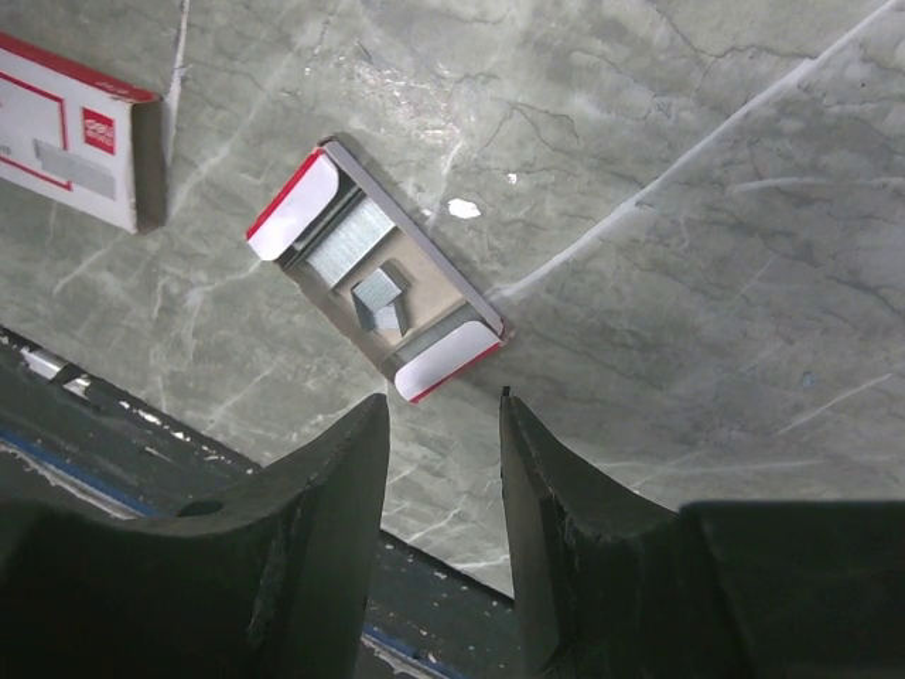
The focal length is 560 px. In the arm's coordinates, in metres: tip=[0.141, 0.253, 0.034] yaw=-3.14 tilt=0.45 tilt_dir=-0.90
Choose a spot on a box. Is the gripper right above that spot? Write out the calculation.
Box: at (79, 130)
Going straight down, the gripper lands at: (457, 380)
Gap right in the image ~ -0.105 m
Gap up in the image ~ 0.065 m
Image right, in the arm's axes = (cos(yaw), sin(yaw)) = (cos(-3.14), sin(-3.14)) = (-1.000, -0.002)
Image up, in the arm's axes = (-sin(yaw), cos(yaw)) = (0.002, -1.000)
Move = gap right * image right + gap up * image up = -0.105 * (-1.000, -0.002) + 0.065 * (0.002, -1.000) = (0.105, -0.065) m
Goal = tip + move = (0.141, 0.253) + (0.105, -0.065) = (0.246, 0.188) m
Distance to move = sqrt(0.105**2 + (-0.065)**2) = 0.123 m
Lined up (within 0.02 m)? 0.123 >= 0.02, so no
